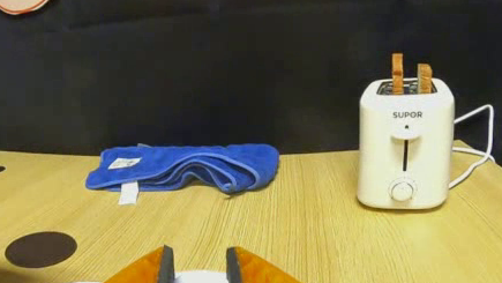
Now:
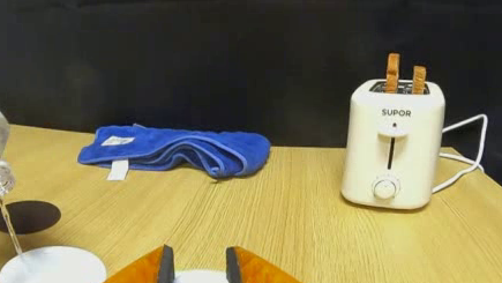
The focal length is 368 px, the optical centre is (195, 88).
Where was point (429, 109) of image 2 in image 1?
[440, 108]
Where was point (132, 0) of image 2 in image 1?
[126, 18]
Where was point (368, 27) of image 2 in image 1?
[367, 27]
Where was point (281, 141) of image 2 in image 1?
[289, 149]
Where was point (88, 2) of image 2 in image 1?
[81, 24]
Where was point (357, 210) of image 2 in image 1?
[375, 214]
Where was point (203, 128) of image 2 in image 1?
[210, 143]
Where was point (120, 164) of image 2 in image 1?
[130, 187]
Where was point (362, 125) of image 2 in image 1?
[374, 129]
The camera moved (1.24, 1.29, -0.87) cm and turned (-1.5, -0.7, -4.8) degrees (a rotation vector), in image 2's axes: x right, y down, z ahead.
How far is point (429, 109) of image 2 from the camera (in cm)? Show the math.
Match in image 1: (440, 108)
Lens distortion: too large to triangulate
Depth ≈ 34.2 cm
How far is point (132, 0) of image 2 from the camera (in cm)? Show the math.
Match in image 1: (126, 18)
Lens distortion: too large to triangulate
Depth ≈ 68.8 cm
